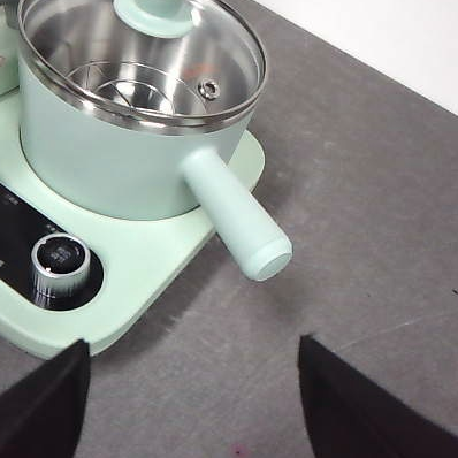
Q1. teleop check: sideways distance from claw to the lid at (146, 53)?
A1. 3.2 centimetres left

Q2. Looking at this frame, how far are the fingertips from the small mint-green steamer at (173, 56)?
A2. Approximately 26.8 centimetres

